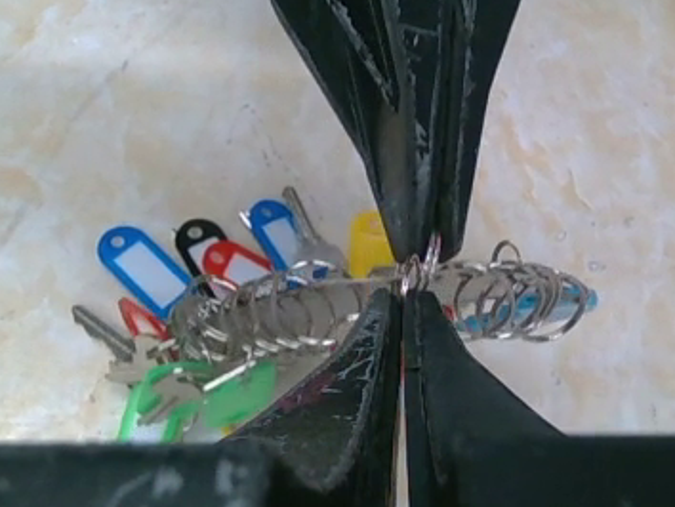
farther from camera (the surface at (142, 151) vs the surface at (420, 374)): the surface at (142, 151)
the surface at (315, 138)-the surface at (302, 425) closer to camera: the surface at (302, 425)
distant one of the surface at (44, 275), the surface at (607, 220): the surface at (607, 220)
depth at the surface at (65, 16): 361 mm
